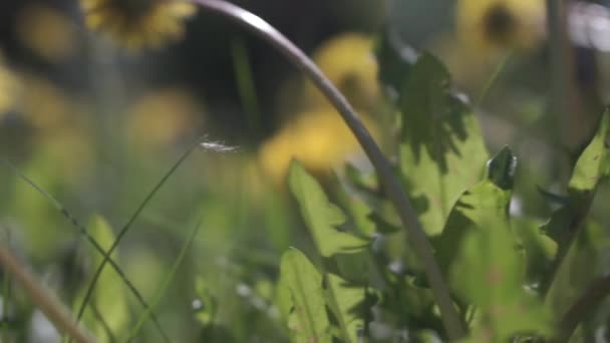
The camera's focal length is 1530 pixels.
[INFO] gripper opening for the dandelion leaf at [436, 141] (millimeters): 21
[INFO] direct distance the grass blade at [126, 229]–the dandelion leaf at [436, 141] (millimeters): 88
[INFO] the dandelion leaf at [436, 141] depth from viewpoint (millimeters): 399
